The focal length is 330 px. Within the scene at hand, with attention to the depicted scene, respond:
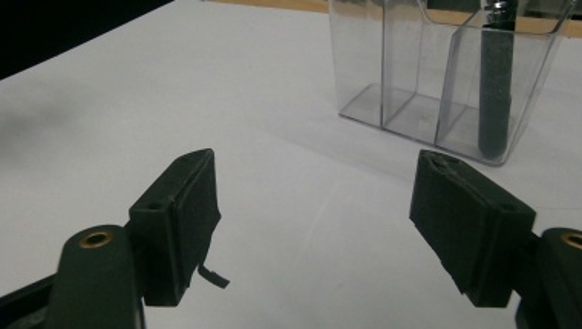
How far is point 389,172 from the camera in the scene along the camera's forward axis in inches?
8.83

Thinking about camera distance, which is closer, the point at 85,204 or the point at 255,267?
the point at 255,267

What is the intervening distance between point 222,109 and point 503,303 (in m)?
0.280

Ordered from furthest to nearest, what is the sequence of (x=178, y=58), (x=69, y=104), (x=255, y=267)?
(x=178, y=58)
(x=69, y=104)
(x=255, y=267)

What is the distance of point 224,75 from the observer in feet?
1.209

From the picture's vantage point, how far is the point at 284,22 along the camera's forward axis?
0.458 m

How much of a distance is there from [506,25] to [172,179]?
0.200 metres

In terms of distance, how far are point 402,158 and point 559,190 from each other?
0.295 ft

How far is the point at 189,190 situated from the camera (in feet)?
0.264

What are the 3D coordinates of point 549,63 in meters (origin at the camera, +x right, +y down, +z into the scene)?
(0.142, -0.056, 0.182)

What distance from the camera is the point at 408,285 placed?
0.547 ft

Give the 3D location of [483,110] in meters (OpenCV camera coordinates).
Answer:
(0.110, -0.031, 0.191)

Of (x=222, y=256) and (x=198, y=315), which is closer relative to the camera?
(x=198, y=315)

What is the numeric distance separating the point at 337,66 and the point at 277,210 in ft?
0.380

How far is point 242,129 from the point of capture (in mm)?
288

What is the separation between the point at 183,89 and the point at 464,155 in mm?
281

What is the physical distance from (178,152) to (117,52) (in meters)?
0.289

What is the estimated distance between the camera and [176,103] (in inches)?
13.37

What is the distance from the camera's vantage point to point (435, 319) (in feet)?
0.503

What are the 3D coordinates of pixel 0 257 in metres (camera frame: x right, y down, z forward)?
(-0.197, 0.064, 0.222)

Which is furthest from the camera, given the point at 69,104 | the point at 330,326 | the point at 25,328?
the point at 69,104

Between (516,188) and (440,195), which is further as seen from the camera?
(516,188)

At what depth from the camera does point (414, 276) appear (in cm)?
17.0
